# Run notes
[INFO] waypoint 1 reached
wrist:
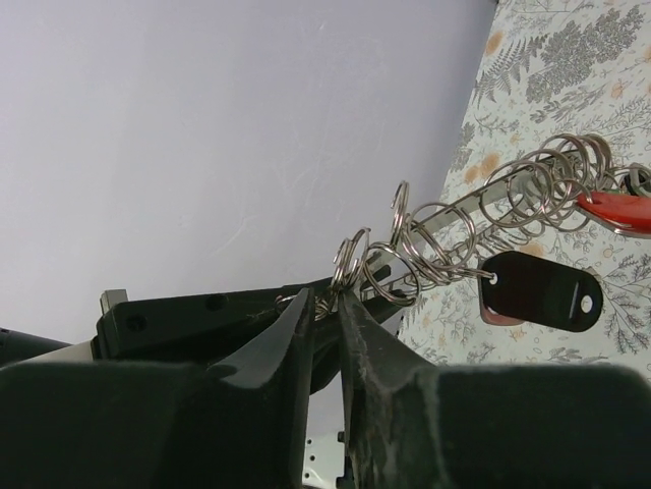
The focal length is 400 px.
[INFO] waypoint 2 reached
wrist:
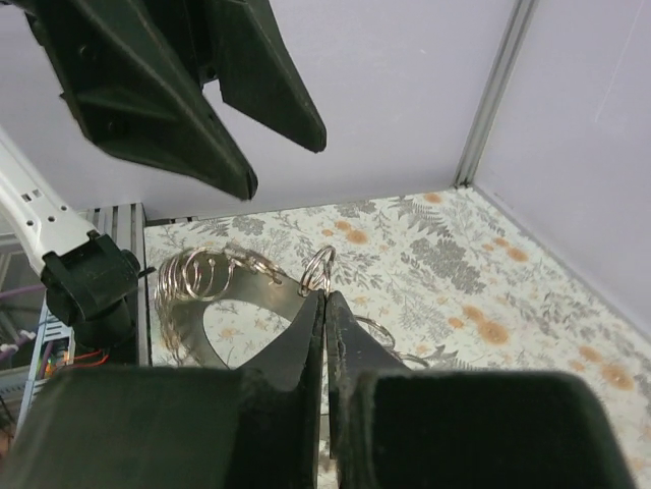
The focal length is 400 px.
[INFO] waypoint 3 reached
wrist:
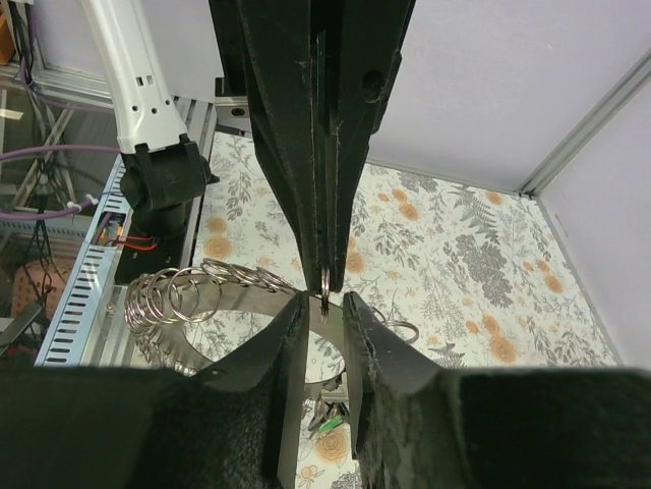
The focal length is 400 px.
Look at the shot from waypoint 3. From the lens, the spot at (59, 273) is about 0.475 metres away.
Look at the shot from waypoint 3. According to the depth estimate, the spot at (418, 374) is 0.074 metres from the camera.
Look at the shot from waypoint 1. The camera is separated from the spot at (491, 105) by 0.628 metres.
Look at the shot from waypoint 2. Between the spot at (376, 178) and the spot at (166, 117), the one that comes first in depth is the spot at (166, 117).
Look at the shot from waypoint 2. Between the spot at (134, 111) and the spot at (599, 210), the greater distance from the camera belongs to the spot at (599, 210).
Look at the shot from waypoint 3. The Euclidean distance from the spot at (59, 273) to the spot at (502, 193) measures 0.826 metres.
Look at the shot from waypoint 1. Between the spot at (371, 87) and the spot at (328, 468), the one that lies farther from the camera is the spot at (371, 87).
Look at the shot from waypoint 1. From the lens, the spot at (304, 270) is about 0.730 metres away.
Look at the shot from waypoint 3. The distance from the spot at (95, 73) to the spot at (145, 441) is 0.814 metres.
